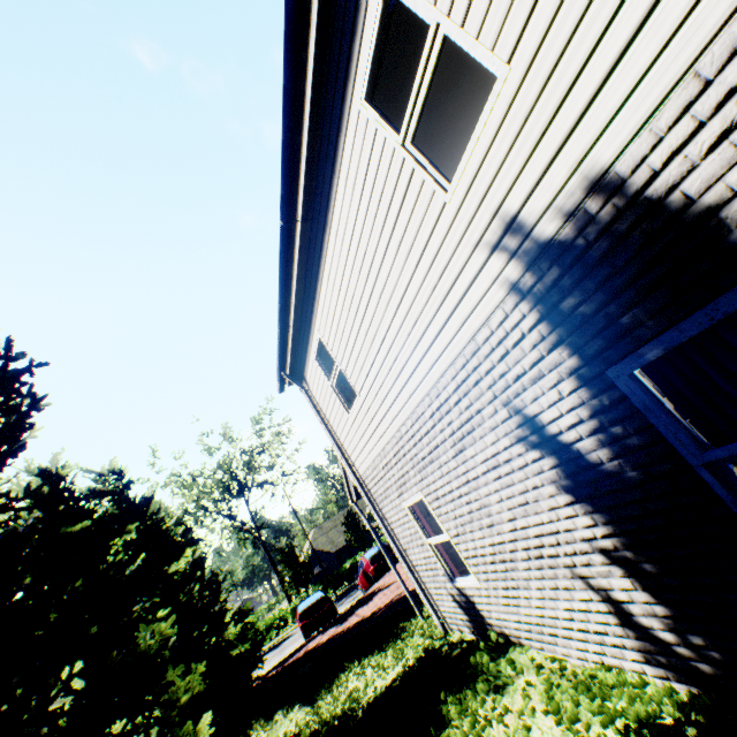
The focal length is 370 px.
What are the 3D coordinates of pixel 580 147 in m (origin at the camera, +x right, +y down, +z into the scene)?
(1.32, -1.37, 2.29)

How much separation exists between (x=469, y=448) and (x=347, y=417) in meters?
3.60

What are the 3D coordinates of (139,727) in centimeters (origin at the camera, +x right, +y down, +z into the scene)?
(-252, 395, 405)

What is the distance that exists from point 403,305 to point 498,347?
1406 mm

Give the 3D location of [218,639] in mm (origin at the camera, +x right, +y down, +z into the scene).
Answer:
(-5177, 9343, 12695)

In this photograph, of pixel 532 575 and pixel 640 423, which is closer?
pixel 640 423

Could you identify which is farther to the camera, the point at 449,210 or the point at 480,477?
the point at 480,477

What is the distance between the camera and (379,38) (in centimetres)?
331

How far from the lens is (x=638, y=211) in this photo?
2.16 metres

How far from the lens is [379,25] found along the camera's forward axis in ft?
10.6

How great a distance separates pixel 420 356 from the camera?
4.58 meters

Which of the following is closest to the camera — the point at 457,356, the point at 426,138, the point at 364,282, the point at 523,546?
the point at 457,356

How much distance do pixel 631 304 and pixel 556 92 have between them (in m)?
1.40

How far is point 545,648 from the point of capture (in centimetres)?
472

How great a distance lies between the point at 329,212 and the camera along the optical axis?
16.8 ft

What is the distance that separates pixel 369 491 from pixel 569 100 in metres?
7.55

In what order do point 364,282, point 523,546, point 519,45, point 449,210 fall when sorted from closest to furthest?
point 519,45 → point 449,210 → point 523,546 → point 364,282

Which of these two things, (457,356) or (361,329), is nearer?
(457,356)

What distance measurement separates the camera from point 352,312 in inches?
223

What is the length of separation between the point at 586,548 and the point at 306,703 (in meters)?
9.63

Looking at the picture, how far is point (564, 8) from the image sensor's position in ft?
6.87

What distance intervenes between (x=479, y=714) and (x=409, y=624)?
5.08m

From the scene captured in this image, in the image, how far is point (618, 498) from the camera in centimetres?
299
